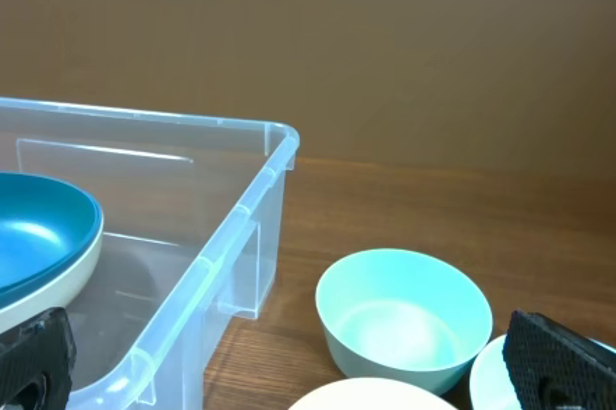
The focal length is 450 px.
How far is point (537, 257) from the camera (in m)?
0.44
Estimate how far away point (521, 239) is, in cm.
46.7
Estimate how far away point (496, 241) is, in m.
0.46
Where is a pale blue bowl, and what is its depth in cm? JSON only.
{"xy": [403, 307], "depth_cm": 36.5}
